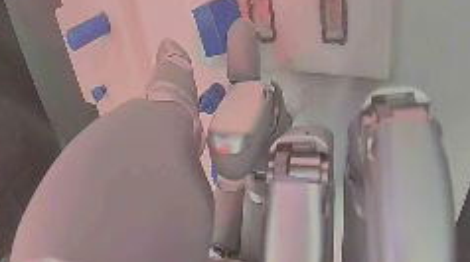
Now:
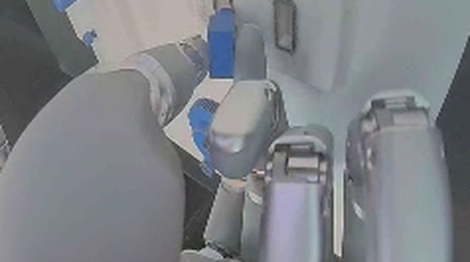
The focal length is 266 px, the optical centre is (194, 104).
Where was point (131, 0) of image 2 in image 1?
[150, 42]
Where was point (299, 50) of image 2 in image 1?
[350, 37]
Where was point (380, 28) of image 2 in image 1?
out of view
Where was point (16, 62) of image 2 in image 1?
[17, 145]
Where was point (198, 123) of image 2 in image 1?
hidden
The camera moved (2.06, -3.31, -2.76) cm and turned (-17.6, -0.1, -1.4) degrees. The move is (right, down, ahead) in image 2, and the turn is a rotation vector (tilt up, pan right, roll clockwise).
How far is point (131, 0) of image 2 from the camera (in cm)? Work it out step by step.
Match in image 1: (150, 42)
Lens distortion: too large to triangulate
Depth: about 22.1 cm
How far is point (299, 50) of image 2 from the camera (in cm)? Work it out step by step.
Match in image 1: (350, 37)
Lens distortion: too large to triangulate
Depth: about 12.5 cm
